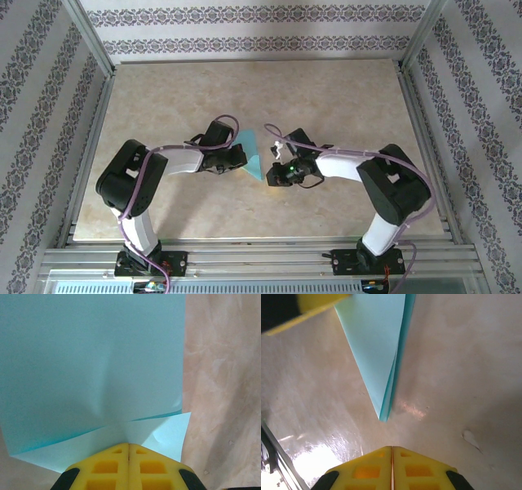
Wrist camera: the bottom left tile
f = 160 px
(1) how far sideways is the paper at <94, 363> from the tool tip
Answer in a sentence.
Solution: The left/right displacement of the paper at <94, 363> relative to the tool tip is 1.7cm to the left.
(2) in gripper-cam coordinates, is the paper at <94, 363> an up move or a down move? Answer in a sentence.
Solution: In my own camera frame, to point at the paper at <94, 363> I have to go up.
